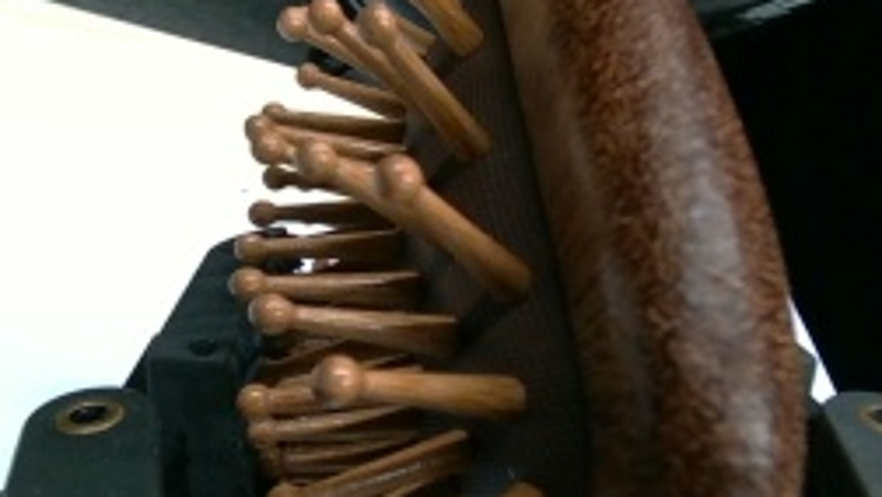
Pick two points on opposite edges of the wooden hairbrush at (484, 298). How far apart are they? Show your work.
True size ≈ 5.0 cm
Endpoints: (251, 312), (786, 280)
Size in pixels = √((786 − 251)² + (312 − 280)²) = 536 px
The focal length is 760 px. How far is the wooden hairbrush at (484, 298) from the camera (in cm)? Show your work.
Depth = focal length × true size / size in pixels = 760 × 5.0 / 536 = 7.1 cm
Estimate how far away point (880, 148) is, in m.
1.142
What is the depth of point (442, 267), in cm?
8.5
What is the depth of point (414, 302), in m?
0.088
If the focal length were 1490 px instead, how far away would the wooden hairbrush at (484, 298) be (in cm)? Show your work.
Depth = focal length × true size / size in pixels = 1490 × 5.0 / 536 = 13.9 cm
